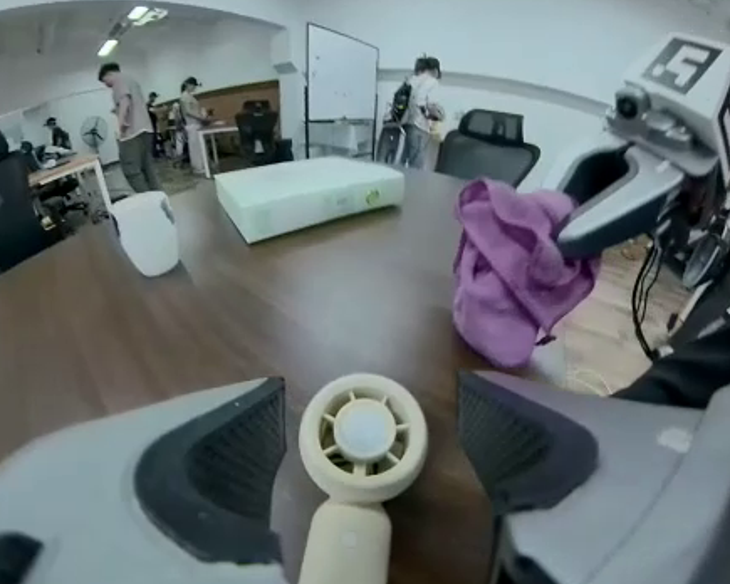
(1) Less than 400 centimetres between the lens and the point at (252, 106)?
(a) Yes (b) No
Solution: (a)
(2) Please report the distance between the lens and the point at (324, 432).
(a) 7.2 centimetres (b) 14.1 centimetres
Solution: (b)
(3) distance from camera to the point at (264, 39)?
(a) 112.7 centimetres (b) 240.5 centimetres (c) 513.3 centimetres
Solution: (b)
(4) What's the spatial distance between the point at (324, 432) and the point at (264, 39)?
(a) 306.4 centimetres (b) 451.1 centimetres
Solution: (b)
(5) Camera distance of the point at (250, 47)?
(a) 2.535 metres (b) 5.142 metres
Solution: (a)
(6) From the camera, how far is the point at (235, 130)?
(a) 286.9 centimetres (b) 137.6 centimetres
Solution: (a)
